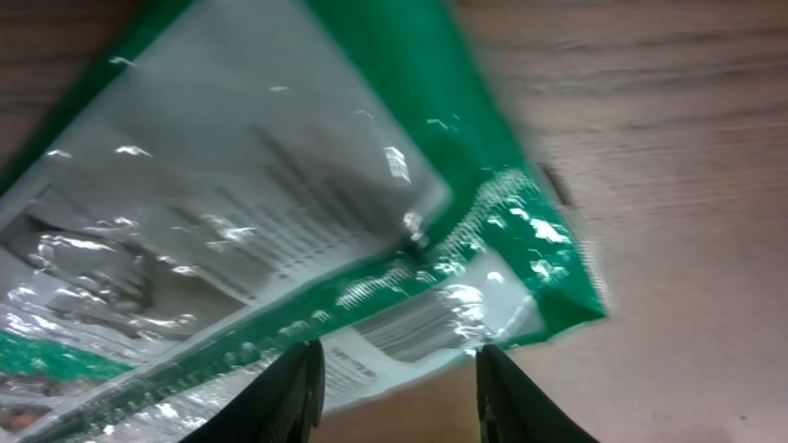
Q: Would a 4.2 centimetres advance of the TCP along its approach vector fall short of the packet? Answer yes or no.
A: No.
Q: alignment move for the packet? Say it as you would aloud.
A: Left by three centimetres; up by four centimetres.
